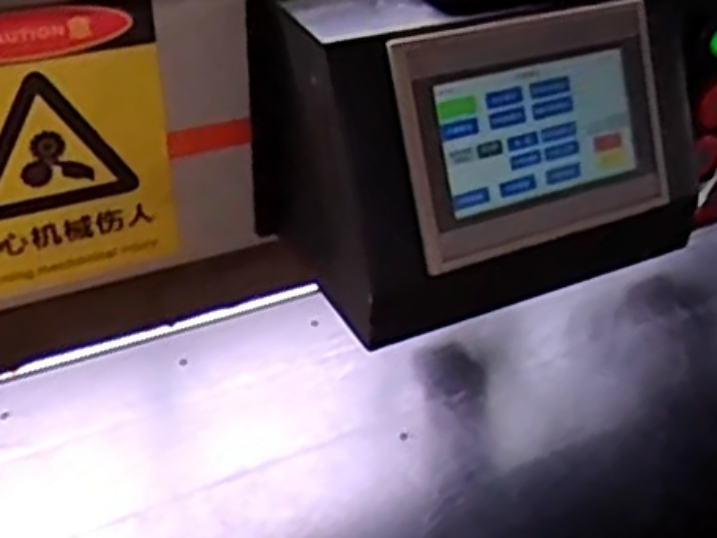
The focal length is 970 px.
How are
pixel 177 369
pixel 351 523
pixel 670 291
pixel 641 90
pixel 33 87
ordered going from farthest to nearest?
pixel 670 291, pixel 177 369, pixel 351 523, pixel 641 90, pixel 33 87

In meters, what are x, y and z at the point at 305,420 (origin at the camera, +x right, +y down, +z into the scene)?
(-0.050, 0.146, 0.950)

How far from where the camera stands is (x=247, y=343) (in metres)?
1.039

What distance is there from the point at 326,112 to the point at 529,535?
1.611 feet

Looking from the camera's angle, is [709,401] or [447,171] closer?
[447,171]

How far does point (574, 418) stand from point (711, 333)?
227 mm

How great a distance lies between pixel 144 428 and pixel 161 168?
0.389 meters

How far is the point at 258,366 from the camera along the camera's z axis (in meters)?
1.010

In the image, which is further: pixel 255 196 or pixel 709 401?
pixel 709 401

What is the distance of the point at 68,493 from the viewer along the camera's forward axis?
0.895 metres

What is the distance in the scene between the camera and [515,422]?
100.2cm

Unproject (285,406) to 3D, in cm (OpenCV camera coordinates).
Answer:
(-7.1, 13.5, 96.8)

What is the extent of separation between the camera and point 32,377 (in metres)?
1.002

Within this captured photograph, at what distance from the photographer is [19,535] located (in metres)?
0.856

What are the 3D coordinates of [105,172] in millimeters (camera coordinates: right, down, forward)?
(-161, -62, 633)

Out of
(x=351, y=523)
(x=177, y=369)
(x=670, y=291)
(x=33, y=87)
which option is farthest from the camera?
(x=670, y=291)

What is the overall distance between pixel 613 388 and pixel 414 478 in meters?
0.268

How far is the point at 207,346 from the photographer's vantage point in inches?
41.12

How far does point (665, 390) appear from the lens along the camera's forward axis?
41.29 inches

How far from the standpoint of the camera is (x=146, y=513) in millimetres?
872

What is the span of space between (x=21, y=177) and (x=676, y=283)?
81.3cm

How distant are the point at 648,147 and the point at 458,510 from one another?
1.312ft

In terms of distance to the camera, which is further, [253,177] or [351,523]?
[351,523]
